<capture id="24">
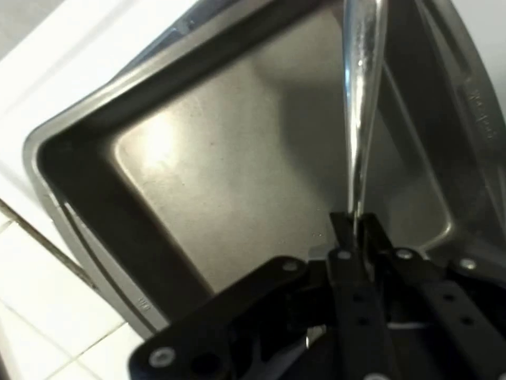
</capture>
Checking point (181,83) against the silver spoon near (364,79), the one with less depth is the silver spoon near (364,79).
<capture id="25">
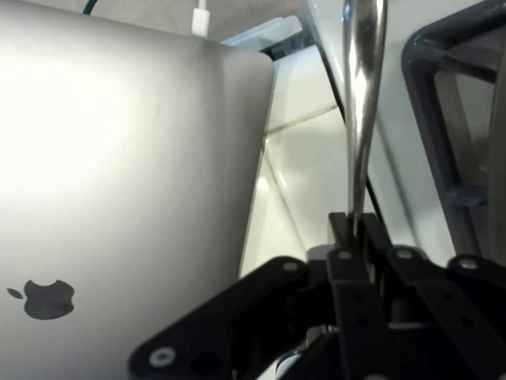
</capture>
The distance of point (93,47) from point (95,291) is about 15.7 cm.
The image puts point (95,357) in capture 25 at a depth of 28.8 cm.
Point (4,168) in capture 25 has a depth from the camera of 24.2 cm.
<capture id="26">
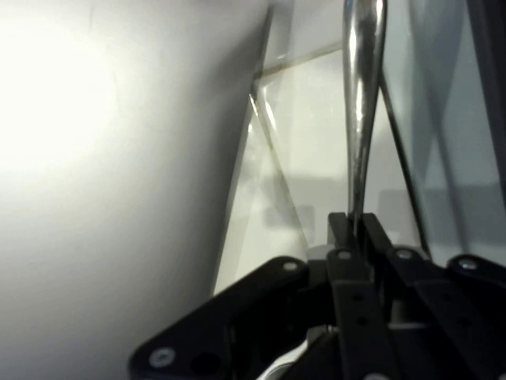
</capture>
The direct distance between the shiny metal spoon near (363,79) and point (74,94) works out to 11.7 cm.
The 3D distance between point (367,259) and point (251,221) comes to 7.9 cm.
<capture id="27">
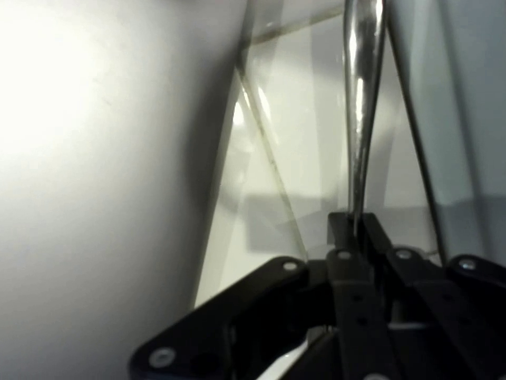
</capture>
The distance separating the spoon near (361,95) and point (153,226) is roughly 9.8 cm.
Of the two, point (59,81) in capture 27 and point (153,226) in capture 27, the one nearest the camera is point (59,81) in capture 27.
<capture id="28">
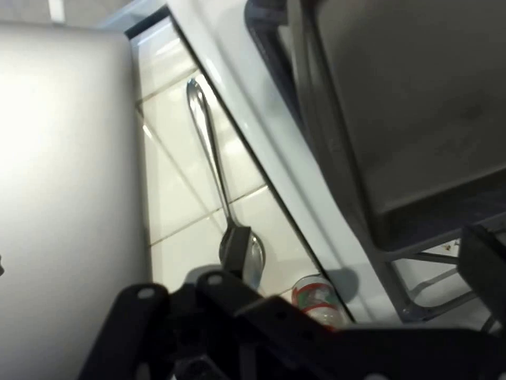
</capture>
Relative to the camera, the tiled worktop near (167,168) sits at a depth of 34.0 cm.
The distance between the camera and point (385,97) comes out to 29.9 cm.
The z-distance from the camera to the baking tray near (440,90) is 29.7 cm.
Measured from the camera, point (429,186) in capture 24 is 26.6 cm away.
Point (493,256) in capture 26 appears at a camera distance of 19.6 cm.
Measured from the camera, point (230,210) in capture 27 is 17.4 cm away.
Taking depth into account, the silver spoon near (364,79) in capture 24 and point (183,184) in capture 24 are 15.6 cm apart.
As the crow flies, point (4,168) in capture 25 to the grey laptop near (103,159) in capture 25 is 5.6 cm.
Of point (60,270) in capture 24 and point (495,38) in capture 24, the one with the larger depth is point (60,270) in capture 24.
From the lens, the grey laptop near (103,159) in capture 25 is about 24.5 cm away.
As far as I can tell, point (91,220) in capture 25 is 25.7 cm from the camera.
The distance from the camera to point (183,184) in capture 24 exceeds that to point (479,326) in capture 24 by 18.1 cm.
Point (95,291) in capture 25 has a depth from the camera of 27.2 cm.
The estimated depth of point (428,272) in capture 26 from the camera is 11.2 cm.
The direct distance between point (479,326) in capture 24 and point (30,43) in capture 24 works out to 28.0 cm.
